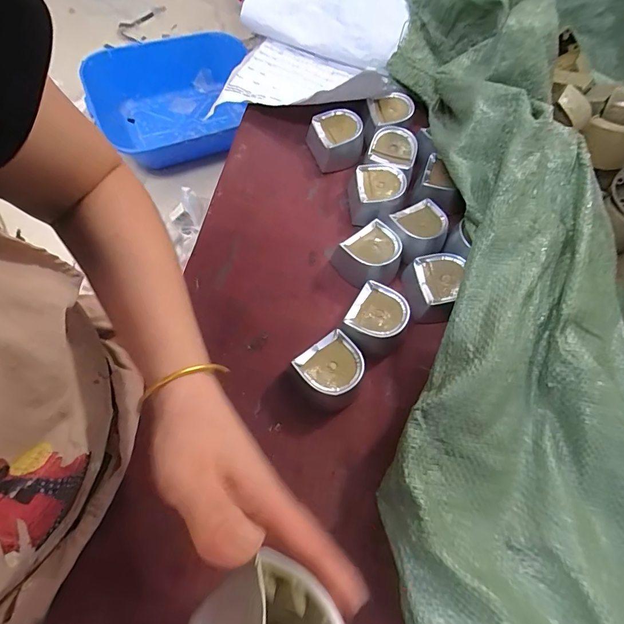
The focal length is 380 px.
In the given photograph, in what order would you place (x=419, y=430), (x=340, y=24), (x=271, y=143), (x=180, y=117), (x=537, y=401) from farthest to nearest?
(x=180, y=117) → (x=340, y=24) → (x=271, y=143) → (x=537, y=401) → (x=419, y=430)

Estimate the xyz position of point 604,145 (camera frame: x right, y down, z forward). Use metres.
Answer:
(0.372, -0.212, 0.485)

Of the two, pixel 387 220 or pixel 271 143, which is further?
pixel 271 143

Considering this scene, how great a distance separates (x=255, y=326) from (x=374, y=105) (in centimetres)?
33.4

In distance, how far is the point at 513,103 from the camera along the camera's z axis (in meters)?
0.367

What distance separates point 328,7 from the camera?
57.3 centimetres

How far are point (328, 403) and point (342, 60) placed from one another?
1.660ft

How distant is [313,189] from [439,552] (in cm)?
39.7

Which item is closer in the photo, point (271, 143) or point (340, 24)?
point (271, 143)

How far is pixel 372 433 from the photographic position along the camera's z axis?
357 millimetres

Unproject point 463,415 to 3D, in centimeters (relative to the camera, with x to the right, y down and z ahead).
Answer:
(12.0, 8.1, 30.0)

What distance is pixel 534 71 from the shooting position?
15.81 inches

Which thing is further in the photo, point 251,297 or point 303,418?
point 251,297

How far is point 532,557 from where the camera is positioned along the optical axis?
0.285 metres

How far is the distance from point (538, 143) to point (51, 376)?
41.4cm

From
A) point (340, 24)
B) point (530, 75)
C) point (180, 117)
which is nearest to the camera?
point (530, 75)

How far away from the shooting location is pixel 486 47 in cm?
41.0

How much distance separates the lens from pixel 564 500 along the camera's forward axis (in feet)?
0.965

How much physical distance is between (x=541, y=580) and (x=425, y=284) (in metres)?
0.255

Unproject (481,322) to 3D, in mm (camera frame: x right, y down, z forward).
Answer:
(146, 9, 327)

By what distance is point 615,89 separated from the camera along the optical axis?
47.8 centimetres

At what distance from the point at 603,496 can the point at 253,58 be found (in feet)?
2.204

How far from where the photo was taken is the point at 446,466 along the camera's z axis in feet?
0.991
